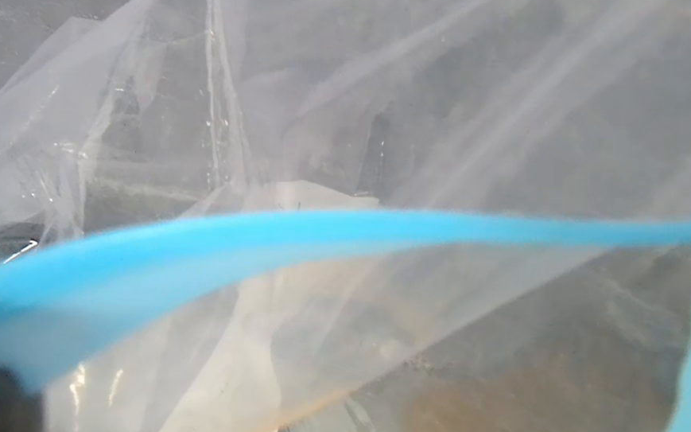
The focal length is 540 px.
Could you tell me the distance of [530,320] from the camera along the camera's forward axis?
0.20m

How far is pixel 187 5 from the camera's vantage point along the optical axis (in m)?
0.32

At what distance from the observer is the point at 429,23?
265mm

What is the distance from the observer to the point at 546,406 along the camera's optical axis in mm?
184

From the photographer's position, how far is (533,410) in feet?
0.61

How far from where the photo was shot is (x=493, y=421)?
18.7cm

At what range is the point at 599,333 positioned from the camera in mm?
189

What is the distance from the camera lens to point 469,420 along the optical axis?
189 mm

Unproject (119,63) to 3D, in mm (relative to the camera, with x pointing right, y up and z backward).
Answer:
(-135, 83, -325)

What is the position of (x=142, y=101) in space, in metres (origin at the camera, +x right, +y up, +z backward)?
(-0.115, 0.059, -0.306)

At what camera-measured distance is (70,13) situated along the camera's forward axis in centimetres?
35.9
